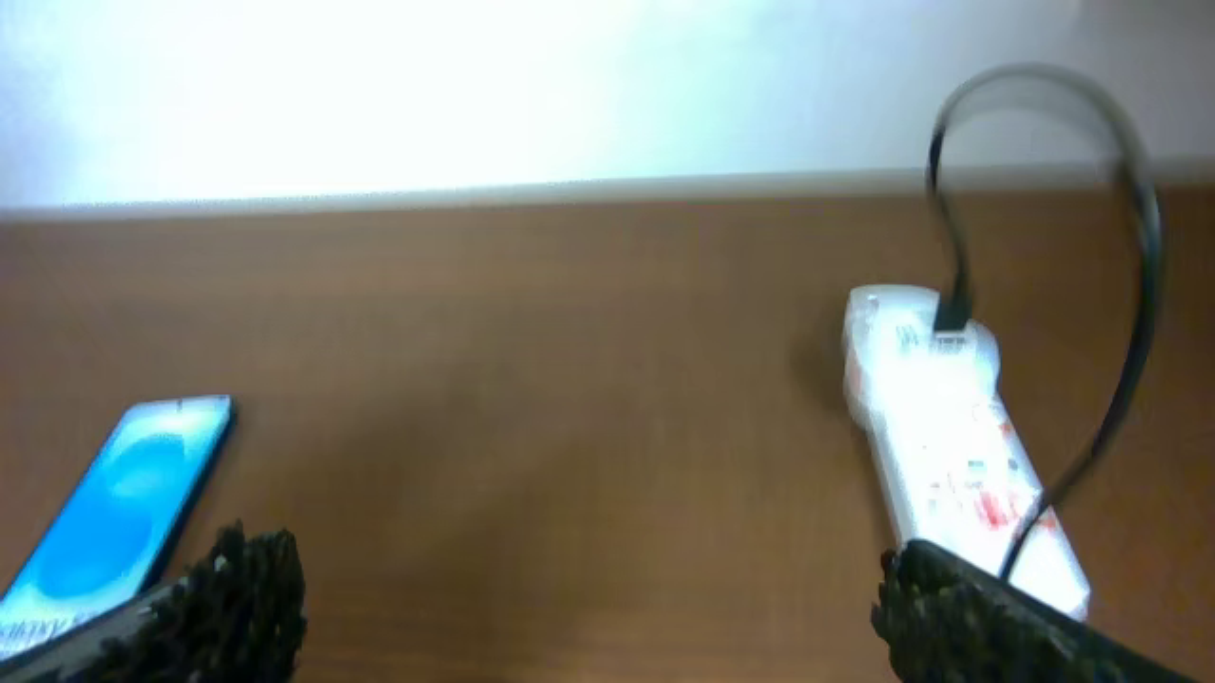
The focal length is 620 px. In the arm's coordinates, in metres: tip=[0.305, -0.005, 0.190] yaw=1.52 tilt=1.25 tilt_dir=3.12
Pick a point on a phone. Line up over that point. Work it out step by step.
Phone: pixel (99, 558)
Going straight down, the gripper lands: below the image
Error right in the image: about -0.287 m
Error up in the image: about 0.111 m
Image right, in the arm's axes = (cos(yaw), sin(yaw)) = (cos(1.52), sin(1.52)) = (0.051, 0.999)
Image up, in the arm's axes = (-sin(yaw), cos(yaw)) = (-0.999, 0.051)
Move = error right * image right + error up * image up = -0.287 * (0.051, 0.999) + 0.111 * (-0.999, 0.051) = (-0.126, -0.281) m
Goal = tip + move = (0.305, -0.005) + (-0.126, -0.281) = (0.179, -0.286) m
Length of the move = sqrt((-0.126)^2 + (-0.281)^2) = 0.308 m
Lined up to begin with (within 0.02 m)? 0.308 >= 0.02, so no
